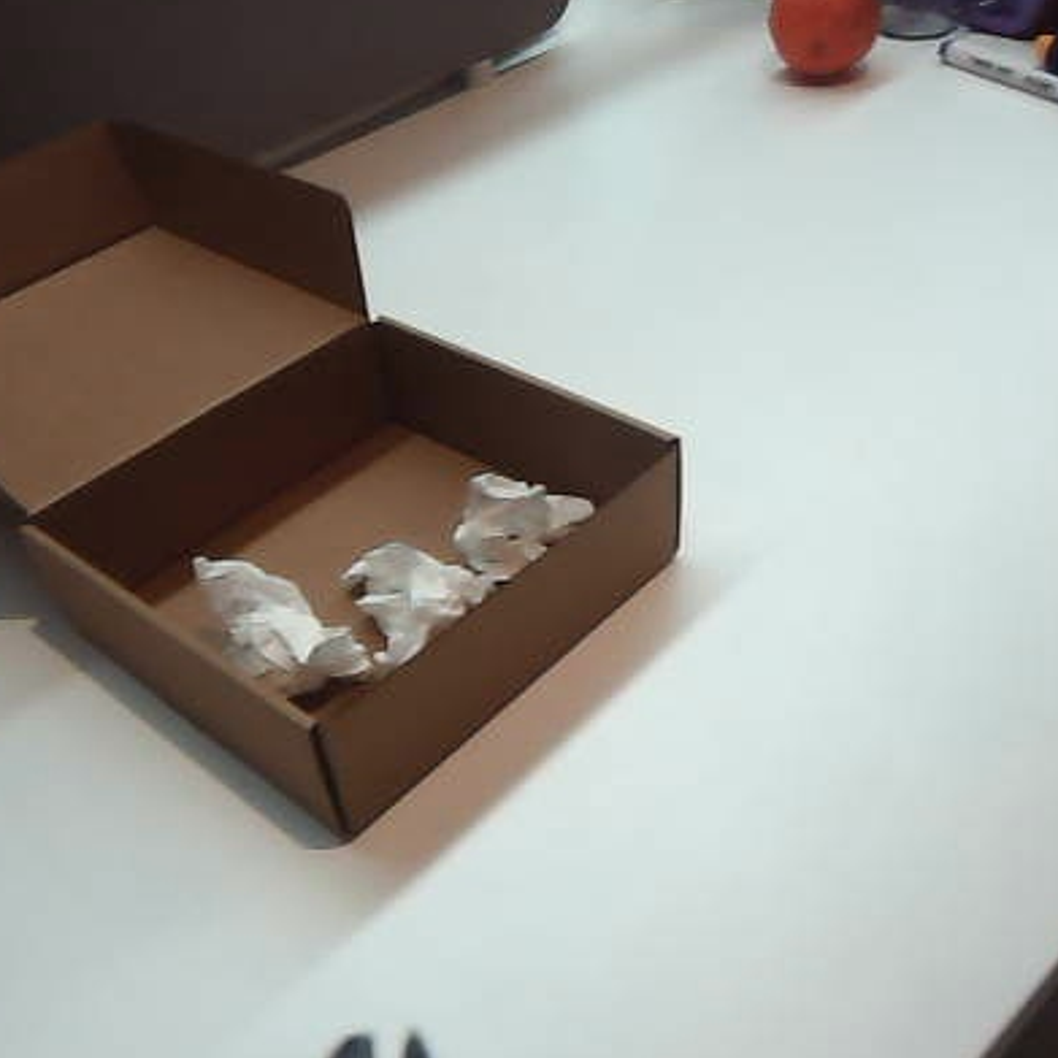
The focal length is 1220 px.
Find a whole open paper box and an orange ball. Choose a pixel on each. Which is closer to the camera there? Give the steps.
Whole open paper box: at (510, 621), depth ≈ 46.4 cm
Orange ball: at (829, 14), depth ≈ 86.7 cm
Depths: 46.4 < 86.7
Closer to the camera: whole open paper box
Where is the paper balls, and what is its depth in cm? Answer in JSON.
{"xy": [385, 599], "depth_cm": 51.2}
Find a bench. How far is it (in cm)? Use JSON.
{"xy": [913, 564], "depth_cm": 52.8}
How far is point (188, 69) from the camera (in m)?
0.781
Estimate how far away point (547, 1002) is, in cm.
39.4
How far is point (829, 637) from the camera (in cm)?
50.1
